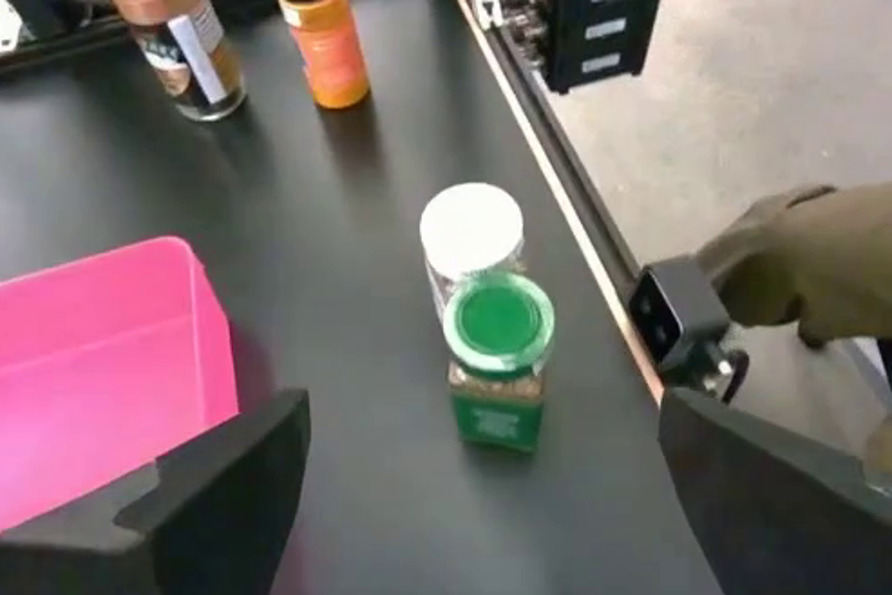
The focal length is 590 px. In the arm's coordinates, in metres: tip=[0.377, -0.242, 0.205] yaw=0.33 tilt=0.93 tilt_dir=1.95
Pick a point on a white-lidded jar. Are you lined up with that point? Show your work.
White-lidded jar: pixel (471, 219)
Where the gripper would land, going straight down: (485, 581)
Gap right in the image ≈ 0.000 m
Gap up in the image ≈ 0.130 m
Image right, in the arm's axes = (cos(yaw), sin(yaw)) = (cos(0.33), sin(0.33)) = (0.946, 0.324)
Image up, in the arm's axes = (-sin(yaw), cos(yaw)) = (-0.324, 0.946)
Move = gap right × image right + gap up × image up = 0.000 × (0.946, 0.324) + 0.130 × (-0.324, 0.946) = (-0.042, 0.123) m
Goal = tip + move = (0.377, -0.242) + (-0.042, 0.123) = (0.335, -0.119) m
Distance to move = √((-0.042)² + 0.123²) = 0.130 m
Lined up (within 0.02 m)? 0.130 ≥ 0.02, so no
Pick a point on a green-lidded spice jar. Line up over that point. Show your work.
Green-lidded spice jar: pixel (498, 310)
Where the gripper would land, going straight down: (485, 581)
Gap right in the image ≈ 0.009 m
Gap up in the image ≈ 0.082 m
Image right, in the arm's axes = (cos(yaw), sin(yaw)) = (cos(0.33), sin(0.33)) = (0.946, 0.324)
Image up, in the arm's axes = (-sin(yaw), cos(yaw)) = (-0.324, 0.946)
Move = gap right × image right + gap up × image up = 0.009 × (0.946, 0.324) + 0.082 × (-0.324, 0.946) = (-0.018, 0.080) m
Goal = tip + move = (0.377, -0.242) + (-0.018, 0.080) = (0.359, -0.162) m
Distance to move = √((-0.018)² + 0.080²) = 0.082 m
Lined up before the move (within 0.02 m)? 0.082 ≥ 0.02, so no
